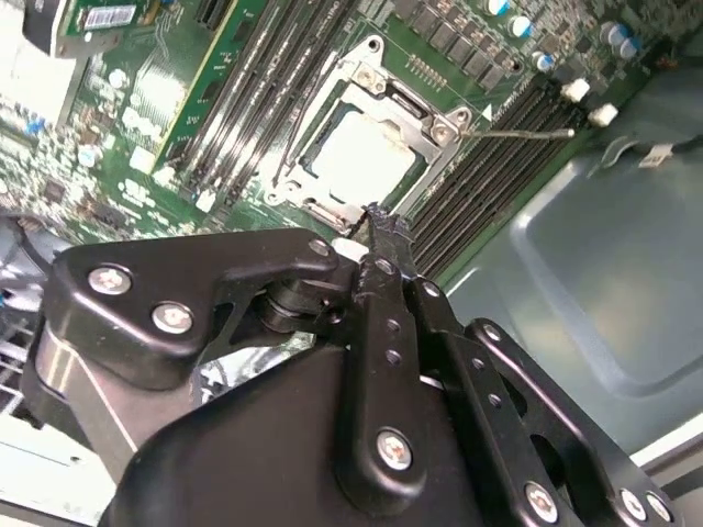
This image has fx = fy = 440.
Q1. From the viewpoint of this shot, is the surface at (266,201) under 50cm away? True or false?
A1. true

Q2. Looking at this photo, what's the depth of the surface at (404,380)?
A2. about 7.8cm

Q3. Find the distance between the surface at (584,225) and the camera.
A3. about 20.6cm

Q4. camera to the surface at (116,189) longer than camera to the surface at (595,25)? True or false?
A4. true

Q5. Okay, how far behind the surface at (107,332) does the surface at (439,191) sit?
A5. about 17.5cm

